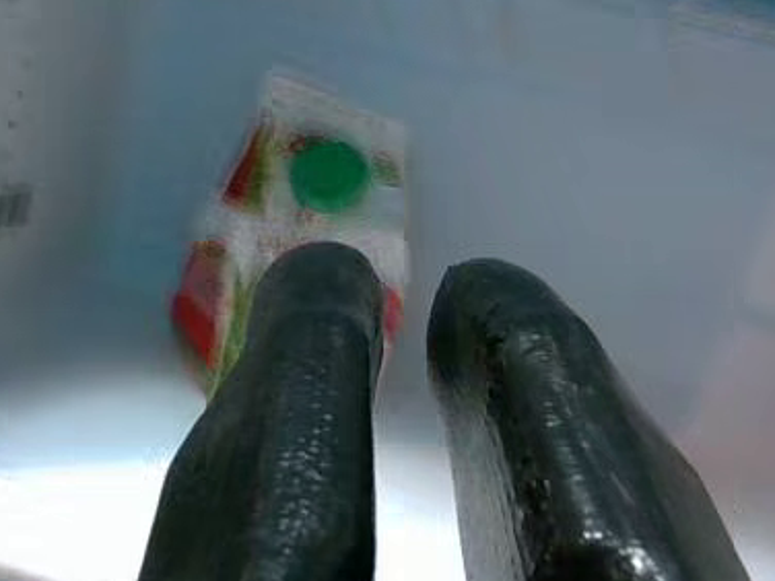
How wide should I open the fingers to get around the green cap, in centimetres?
3.0cm
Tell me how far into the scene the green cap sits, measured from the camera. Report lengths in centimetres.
32.3cm
